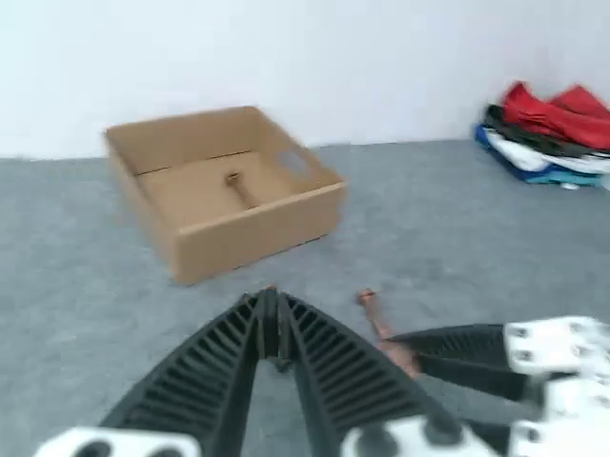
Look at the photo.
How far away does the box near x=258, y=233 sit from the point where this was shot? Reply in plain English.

From the viewpoint of this photo, the box near x=258, y=233 is 40.0 centimeters away.

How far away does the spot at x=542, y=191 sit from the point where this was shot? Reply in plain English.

From the viewpoint of this photo, the spot at x=542, y=191 is 64.1 centimeters away.

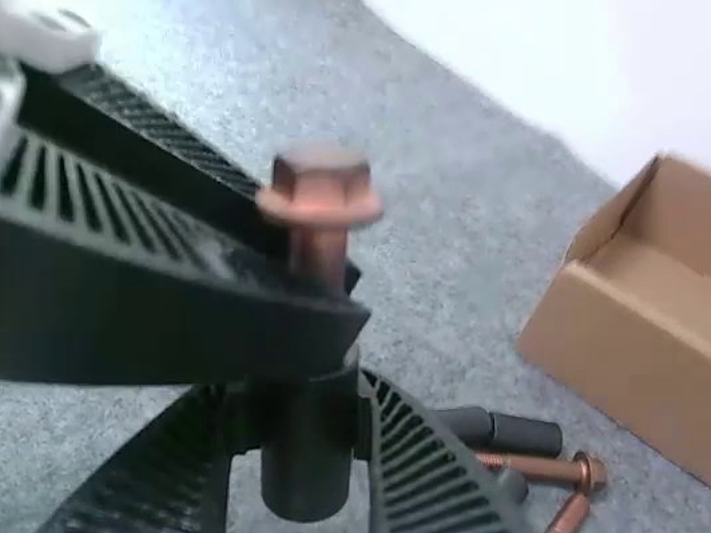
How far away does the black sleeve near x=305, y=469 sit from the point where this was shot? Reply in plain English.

From the viewpoint of this photo, the black sleeve near x=305, y=469 is 11.9 centimeters away.

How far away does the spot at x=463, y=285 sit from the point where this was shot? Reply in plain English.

From the viewpoint of this photo, the spot at x=463, y=285 is 37.6 centimeters away.

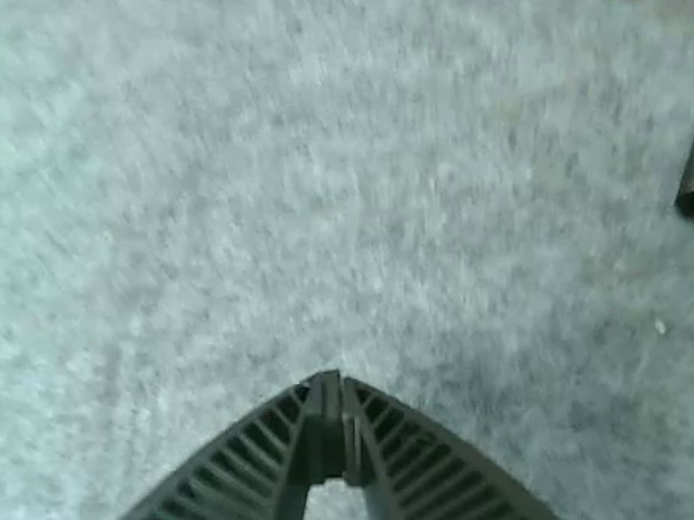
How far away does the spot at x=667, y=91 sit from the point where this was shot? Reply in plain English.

From the viewpoint of this photo, the spot at x=667, y=91 is 21.1 centimeters away.

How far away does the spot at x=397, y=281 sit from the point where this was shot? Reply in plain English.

From the viewpoint of this photo, the spot at x=397, y=281 is 19.9 centimeters away.

